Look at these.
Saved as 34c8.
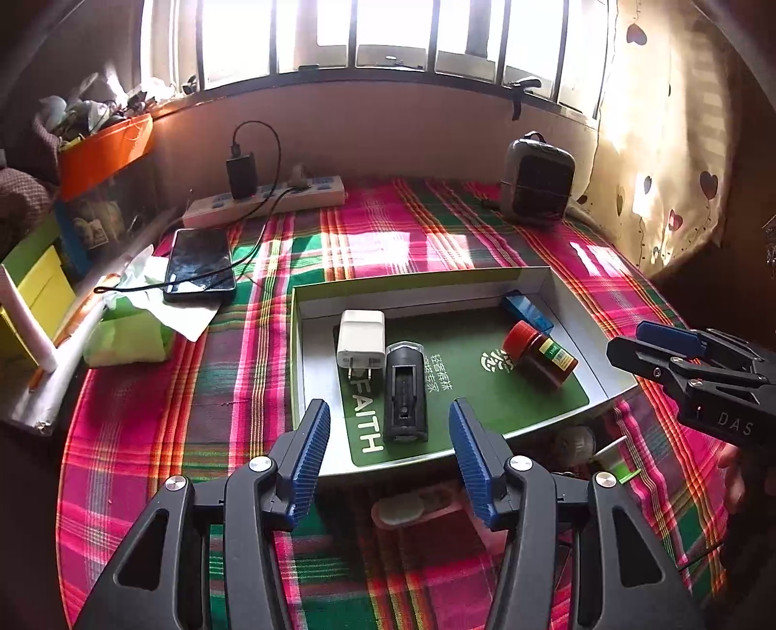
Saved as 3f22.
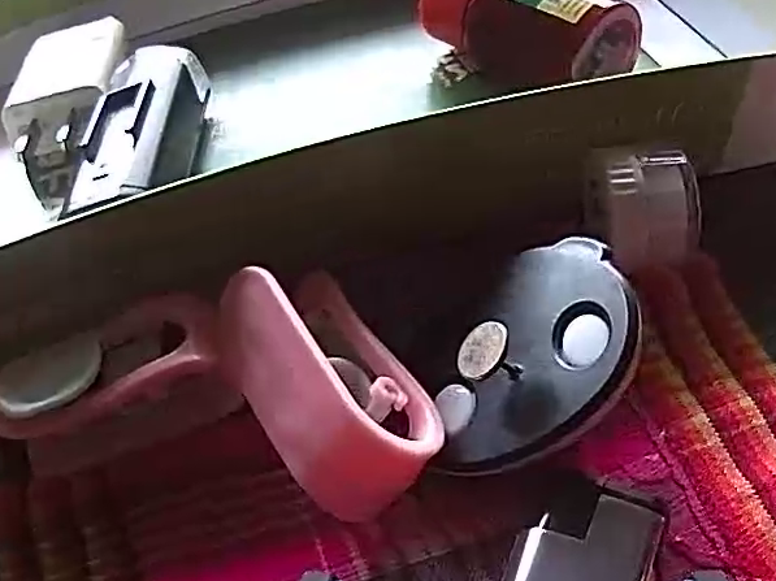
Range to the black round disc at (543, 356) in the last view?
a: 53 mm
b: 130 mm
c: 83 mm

b

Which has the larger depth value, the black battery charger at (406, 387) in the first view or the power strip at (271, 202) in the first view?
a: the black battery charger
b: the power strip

b

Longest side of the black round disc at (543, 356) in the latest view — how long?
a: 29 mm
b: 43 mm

b

